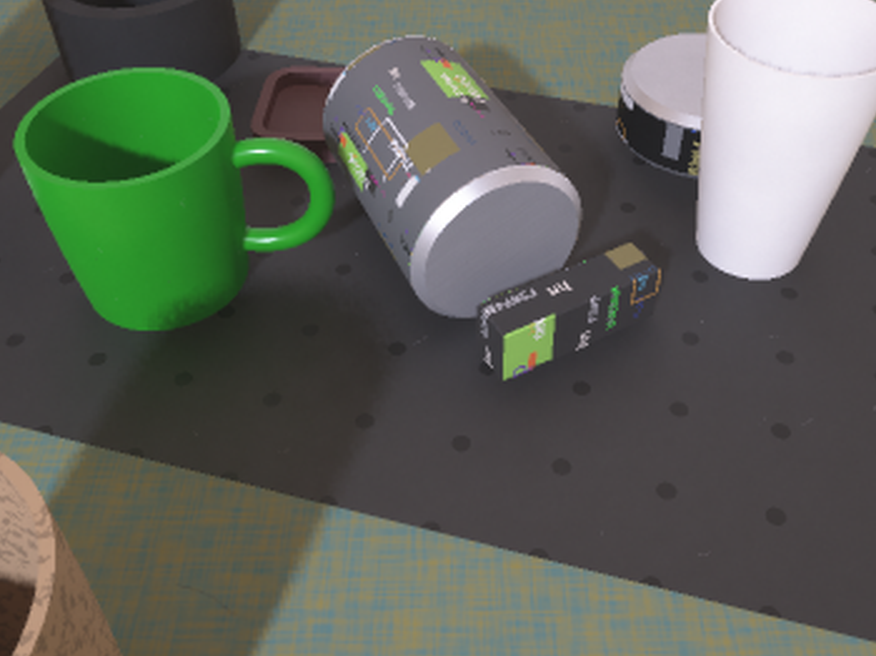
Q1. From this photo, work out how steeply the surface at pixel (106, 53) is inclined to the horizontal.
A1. about 90 deg

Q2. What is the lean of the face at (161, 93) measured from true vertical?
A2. about 1 deg

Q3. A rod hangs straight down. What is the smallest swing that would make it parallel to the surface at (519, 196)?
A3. about 1 deg

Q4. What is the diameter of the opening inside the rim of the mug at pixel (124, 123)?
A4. about 7 cm

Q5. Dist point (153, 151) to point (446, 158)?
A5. about 14 cm

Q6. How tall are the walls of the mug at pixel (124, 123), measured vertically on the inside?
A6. about 7 cm

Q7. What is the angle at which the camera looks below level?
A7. about 47 deg

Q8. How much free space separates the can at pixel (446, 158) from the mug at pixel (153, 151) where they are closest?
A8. about 1 cm

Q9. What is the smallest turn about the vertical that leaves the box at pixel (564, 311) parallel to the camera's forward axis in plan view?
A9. about 63 deg

